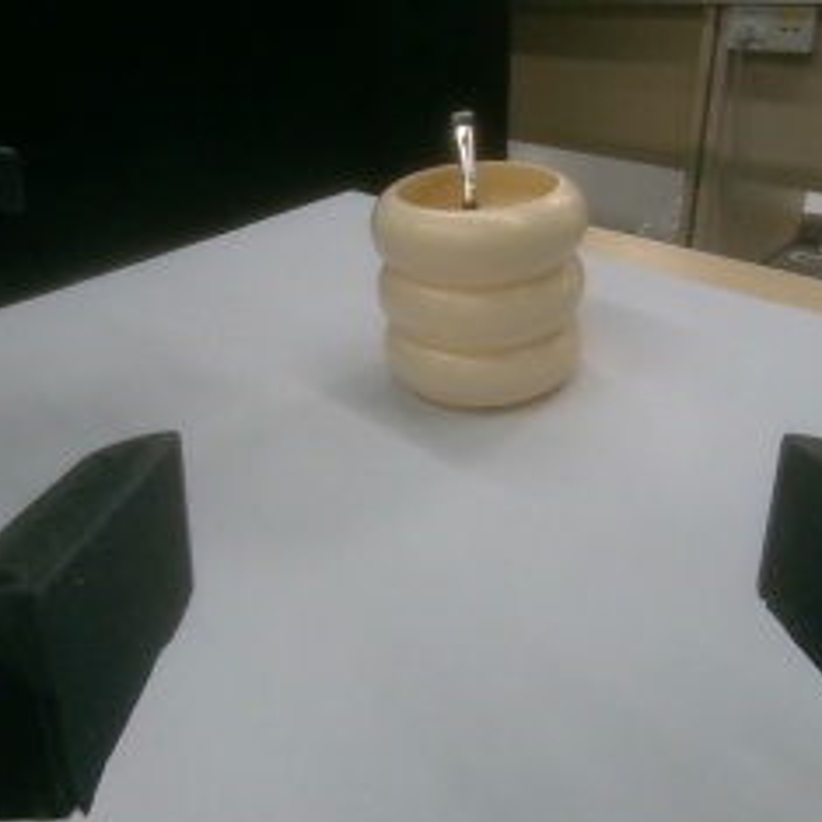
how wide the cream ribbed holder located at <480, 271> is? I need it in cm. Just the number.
10
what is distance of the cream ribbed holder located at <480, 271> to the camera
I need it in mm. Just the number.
334
